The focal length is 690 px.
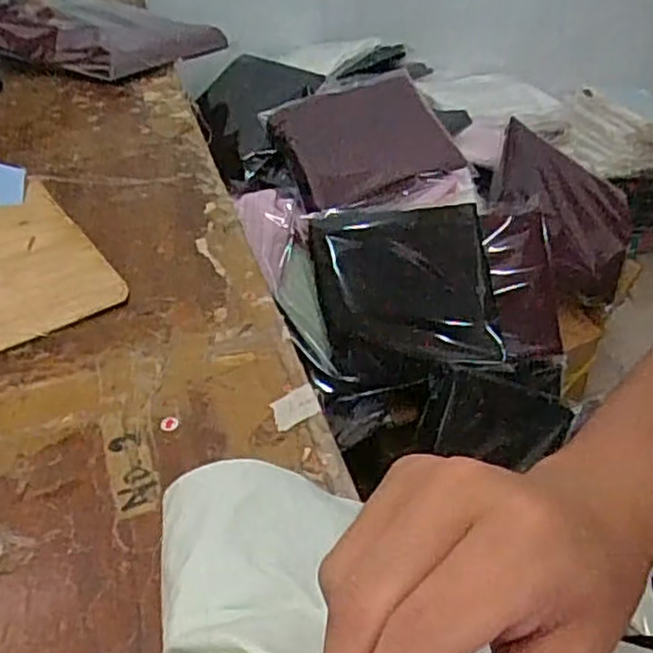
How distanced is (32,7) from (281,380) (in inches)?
31.14

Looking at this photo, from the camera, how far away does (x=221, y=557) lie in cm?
28.9

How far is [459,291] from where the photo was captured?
1095mm

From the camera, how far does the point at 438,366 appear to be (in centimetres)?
103.1

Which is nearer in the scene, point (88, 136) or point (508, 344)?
point (88, 136)

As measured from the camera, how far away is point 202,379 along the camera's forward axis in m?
0.44

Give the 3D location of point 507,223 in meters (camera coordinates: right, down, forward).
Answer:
(0.292, -0.166, 1.121)

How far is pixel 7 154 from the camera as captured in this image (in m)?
0.71

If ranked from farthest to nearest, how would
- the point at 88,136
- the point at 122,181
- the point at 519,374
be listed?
the point at 519,374
the point at 88,136
the point at 122,181

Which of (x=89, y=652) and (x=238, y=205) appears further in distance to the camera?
(x=238, y=205)

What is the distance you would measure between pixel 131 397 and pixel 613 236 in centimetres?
103.8

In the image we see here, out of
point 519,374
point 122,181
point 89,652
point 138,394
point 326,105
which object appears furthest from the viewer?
point 326,105

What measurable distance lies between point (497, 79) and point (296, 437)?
1409 millimetres

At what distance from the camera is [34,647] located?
0.994 feet

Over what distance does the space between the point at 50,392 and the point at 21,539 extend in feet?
0.36

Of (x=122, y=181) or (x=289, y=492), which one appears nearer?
(x=289, y=492)

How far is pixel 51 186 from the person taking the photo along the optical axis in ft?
2.12

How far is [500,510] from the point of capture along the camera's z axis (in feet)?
0.61

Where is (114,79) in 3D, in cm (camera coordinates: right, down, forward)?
(-26.2, -30.7, 86.1)

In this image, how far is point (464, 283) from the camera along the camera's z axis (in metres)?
1.09

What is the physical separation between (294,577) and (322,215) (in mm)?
843

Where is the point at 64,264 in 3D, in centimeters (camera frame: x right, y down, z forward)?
(-20.3, -4.8, 53.8)

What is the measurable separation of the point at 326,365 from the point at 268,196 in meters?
0.32
